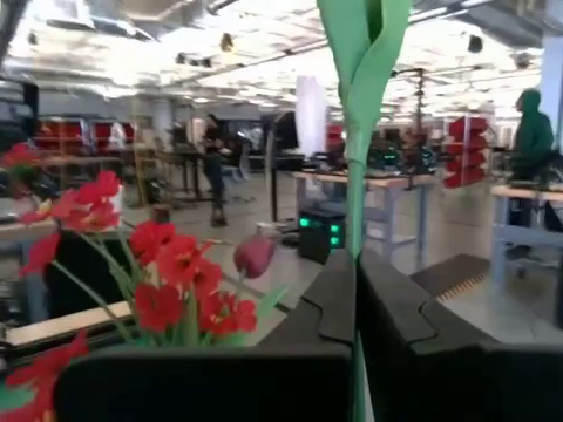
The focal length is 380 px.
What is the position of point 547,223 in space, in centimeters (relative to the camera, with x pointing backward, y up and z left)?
(-266.3, -9.2, -197.9)

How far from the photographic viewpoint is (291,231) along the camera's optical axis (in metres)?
4.111

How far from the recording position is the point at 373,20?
11.7 cm

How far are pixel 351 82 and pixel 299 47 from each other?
5.426m

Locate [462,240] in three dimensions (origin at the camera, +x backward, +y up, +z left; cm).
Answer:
(-395.5, -32.3, -195.8)

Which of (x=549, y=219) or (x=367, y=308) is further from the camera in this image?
(x=549, y=219)

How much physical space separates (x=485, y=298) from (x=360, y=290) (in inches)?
118.79

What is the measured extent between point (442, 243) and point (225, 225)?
2494 millimetres

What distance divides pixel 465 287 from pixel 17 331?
287.9 cm

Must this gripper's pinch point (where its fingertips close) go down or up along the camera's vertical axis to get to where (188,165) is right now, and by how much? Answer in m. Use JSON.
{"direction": "up", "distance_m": 0.631}

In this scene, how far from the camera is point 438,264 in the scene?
3353 mm

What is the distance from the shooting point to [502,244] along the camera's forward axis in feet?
8.637

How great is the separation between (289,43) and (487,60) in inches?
100.71

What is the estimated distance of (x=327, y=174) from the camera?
373.5 centimetres

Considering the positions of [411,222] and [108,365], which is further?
[411,222]

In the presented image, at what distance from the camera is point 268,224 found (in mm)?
4427

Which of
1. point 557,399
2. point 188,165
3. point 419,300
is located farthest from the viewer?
point 188,165

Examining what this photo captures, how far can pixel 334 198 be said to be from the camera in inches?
152.10

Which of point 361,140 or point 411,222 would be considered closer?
point 361,140

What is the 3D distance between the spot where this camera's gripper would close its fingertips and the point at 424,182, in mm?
3549

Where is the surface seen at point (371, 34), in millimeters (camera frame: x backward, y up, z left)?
(-117, 56, -28)

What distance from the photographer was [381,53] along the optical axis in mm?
116

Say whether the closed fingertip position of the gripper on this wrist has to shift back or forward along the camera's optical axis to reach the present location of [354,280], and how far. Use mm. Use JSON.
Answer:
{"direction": "back", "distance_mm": 24}

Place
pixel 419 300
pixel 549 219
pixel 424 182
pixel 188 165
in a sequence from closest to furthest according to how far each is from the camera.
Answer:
pixel 419 300, pixel 549 219, pixel 424 182, pixel 188 165

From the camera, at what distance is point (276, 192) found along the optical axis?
14.459 feet

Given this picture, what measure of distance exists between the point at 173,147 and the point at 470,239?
3.892 metres

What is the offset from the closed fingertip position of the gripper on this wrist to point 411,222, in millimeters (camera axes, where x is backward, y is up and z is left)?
(-3509, -90, -1246)
